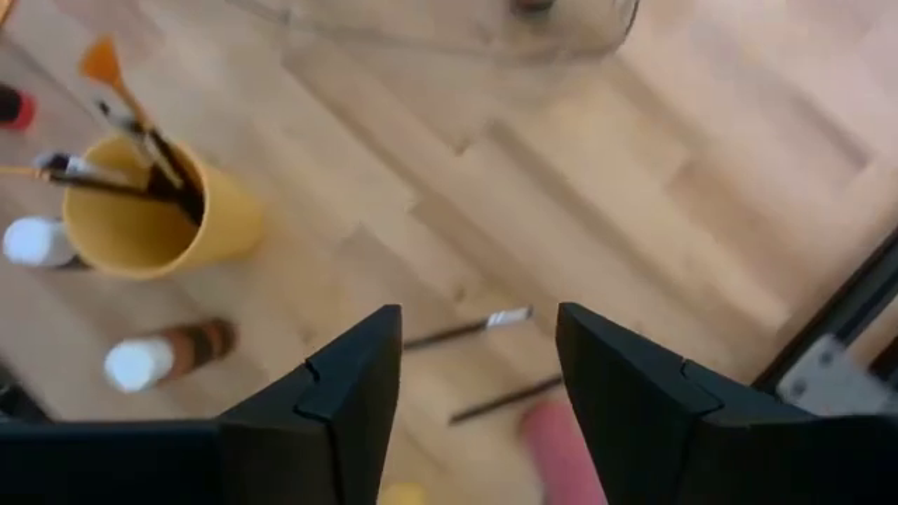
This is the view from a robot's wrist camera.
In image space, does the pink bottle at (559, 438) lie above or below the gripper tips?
below
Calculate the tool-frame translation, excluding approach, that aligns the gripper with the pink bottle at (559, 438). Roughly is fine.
right by 7cm and down by 19cm
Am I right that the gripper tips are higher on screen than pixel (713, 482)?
yes
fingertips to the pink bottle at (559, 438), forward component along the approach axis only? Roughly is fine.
17cm
